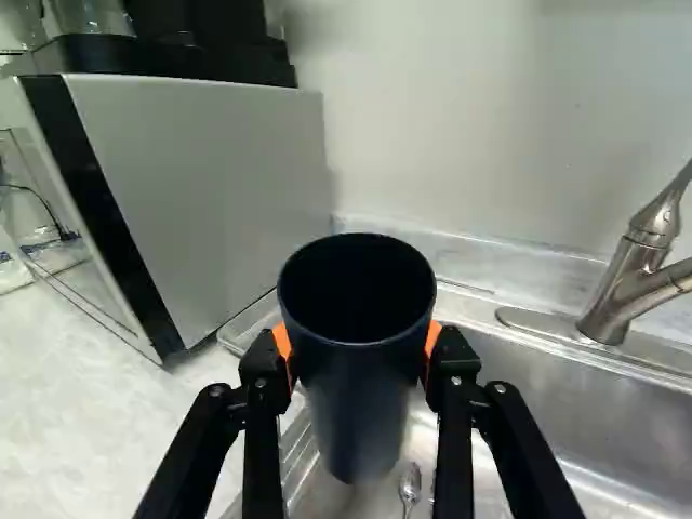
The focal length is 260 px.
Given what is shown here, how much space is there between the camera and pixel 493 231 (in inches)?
18.62

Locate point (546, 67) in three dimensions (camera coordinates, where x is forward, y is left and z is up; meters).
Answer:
(0.345, -0.262, 0.280)

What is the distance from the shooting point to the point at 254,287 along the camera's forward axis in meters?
0.408

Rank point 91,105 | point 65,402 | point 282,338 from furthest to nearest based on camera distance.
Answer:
point 65,402 > point 91,105 > point 282,338

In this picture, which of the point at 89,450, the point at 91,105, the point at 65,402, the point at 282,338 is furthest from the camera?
the point at 65,402

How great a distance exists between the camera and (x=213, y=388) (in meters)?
0.122

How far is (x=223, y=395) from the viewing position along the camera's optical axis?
0.391 feet

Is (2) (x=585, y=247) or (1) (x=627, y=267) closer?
(1) (x=627, y=267)

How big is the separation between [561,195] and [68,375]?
75.6 cm

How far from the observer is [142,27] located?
296 mm

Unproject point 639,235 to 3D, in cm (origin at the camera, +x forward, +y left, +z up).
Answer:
(29.3, -33.1, 4.2)

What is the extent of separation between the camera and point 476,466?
0.420 m

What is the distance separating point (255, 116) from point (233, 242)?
0.552 feet

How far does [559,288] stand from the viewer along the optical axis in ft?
1.438

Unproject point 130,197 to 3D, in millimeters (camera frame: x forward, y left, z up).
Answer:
(236, 210, 69)

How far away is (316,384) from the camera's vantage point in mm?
119

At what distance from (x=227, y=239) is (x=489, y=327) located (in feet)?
1.341

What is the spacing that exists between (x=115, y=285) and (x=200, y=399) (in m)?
0.221

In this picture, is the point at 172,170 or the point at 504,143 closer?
the point at 172,170

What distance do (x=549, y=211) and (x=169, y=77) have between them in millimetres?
536

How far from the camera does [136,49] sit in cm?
23.6

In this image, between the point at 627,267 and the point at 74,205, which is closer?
the point at 74,205

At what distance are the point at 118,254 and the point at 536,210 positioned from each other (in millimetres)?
566
